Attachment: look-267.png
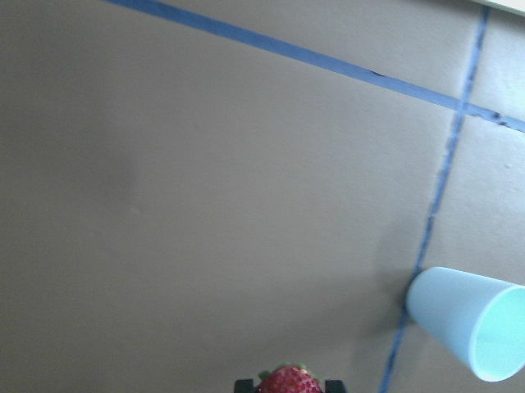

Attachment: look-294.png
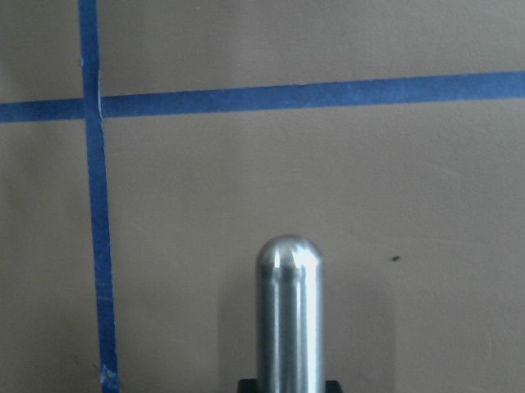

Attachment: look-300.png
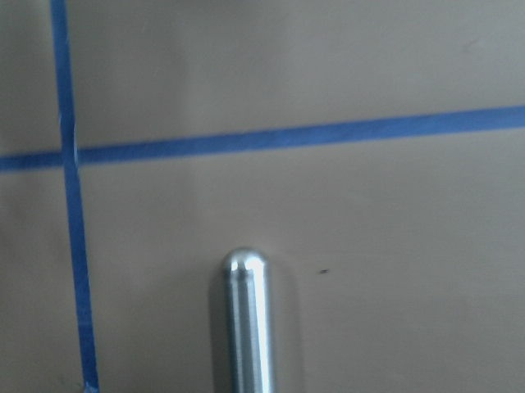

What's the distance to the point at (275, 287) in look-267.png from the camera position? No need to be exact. It's about 31 cm away.
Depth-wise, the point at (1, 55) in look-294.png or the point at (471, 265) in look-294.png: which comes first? The point at (471, 265) in look-294.png is closer.
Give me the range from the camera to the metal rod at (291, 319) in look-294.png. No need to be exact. I'd say 16 cm.
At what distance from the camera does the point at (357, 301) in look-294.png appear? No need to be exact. Approximately 16 cm.
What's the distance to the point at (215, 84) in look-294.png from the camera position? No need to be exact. Looks like 17 cm.
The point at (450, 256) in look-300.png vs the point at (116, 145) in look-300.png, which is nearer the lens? The point at (450, 256) in look-300.png is closest.
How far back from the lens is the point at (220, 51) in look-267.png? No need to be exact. Its depth is about 27 cm.
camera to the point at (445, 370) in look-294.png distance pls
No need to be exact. 16 cm, roughly.
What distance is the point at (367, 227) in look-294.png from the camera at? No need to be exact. 16 cm or so.
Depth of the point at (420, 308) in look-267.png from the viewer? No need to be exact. I'd estimate 34 cm.
